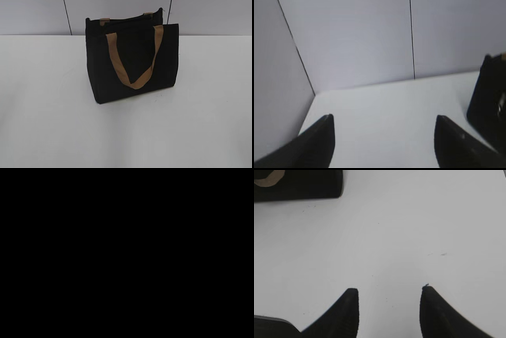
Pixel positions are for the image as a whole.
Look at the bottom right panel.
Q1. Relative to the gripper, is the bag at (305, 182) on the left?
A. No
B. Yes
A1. B.

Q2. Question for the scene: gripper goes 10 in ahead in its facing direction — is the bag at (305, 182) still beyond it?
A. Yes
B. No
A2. A.

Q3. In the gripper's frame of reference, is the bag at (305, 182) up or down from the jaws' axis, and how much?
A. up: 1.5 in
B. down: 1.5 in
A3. A.

